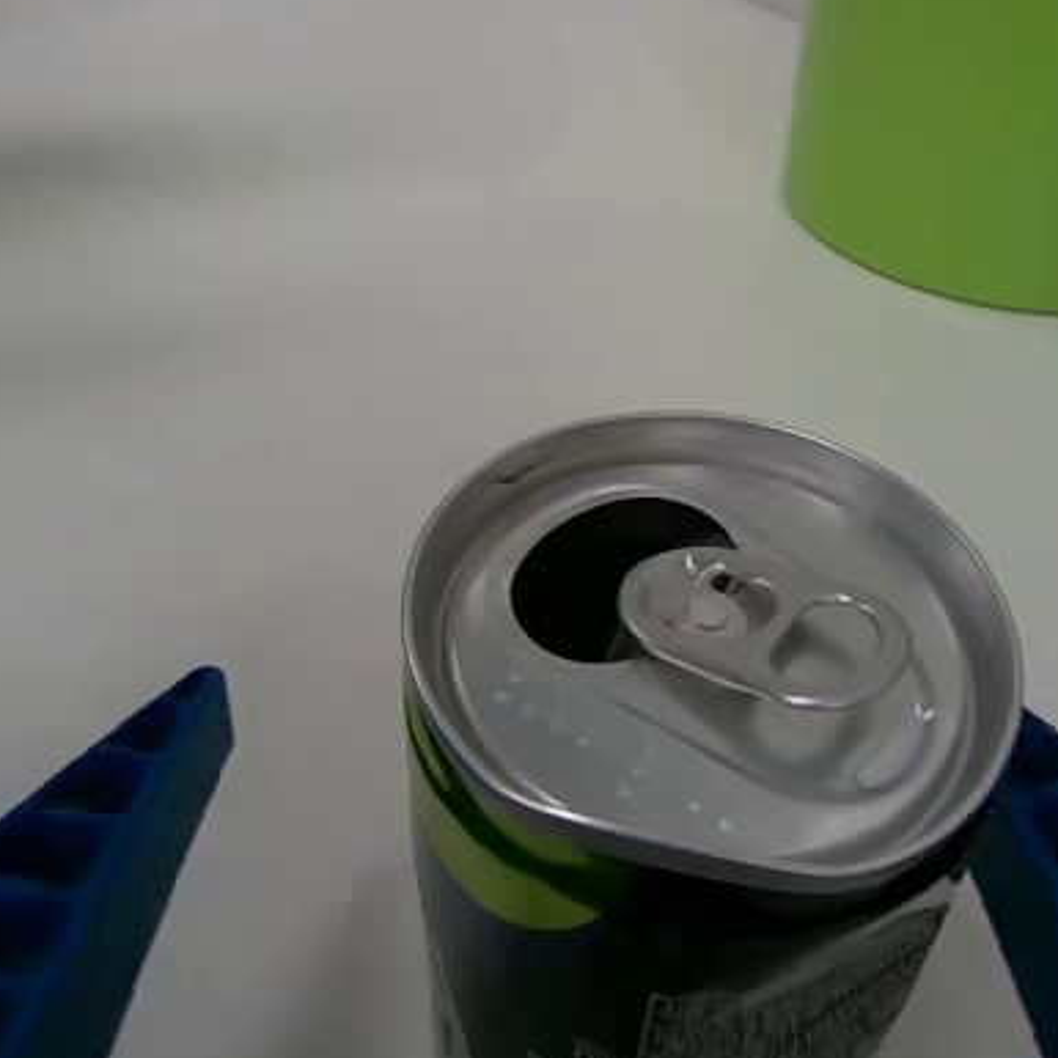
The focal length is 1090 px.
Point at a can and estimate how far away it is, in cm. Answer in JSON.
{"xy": [688, 787], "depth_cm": 8.0}
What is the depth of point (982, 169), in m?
0.32
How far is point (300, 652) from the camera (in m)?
0.22
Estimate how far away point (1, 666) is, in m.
0.21
